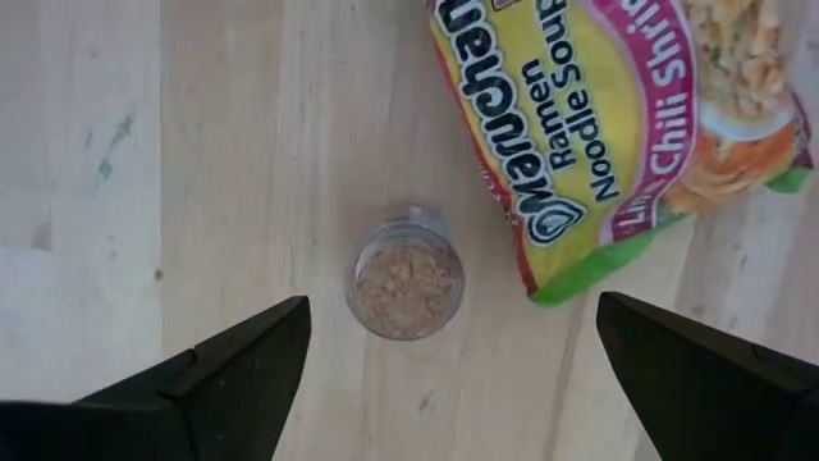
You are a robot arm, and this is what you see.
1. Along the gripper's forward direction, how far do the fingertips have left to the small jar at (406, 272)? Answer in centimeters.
1.8 cm
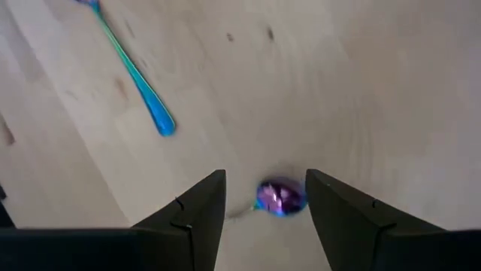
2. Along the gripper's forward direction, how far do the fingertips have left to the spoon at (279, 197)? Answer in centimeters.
4.3 cm
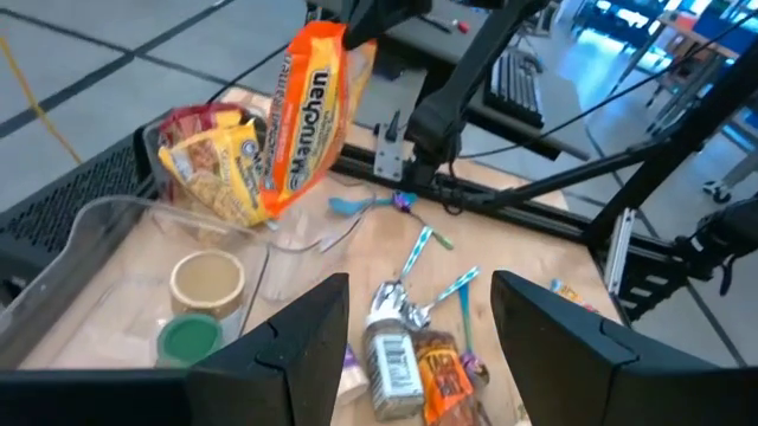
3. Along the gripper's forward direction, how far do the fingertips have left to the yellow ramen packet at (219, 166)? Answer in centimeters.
34.5 cm
